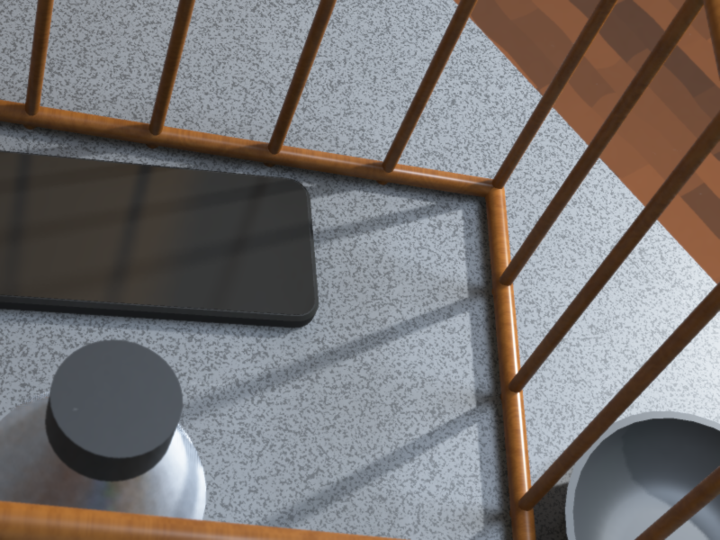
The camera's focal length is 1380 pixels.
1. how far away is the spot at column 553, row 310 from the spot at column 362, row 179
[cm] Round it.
10 cm
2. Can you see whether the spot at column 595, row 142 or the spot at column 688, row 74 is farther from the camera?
The spot at column 688, row 74
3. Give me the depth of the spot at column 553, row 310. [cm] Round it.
57 cm
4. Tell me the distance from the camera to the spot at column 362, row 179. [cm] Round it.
58 cm
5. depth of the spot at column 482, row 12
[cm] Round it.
174 cm
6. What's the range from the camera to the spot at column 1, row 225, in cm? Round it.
51 cm
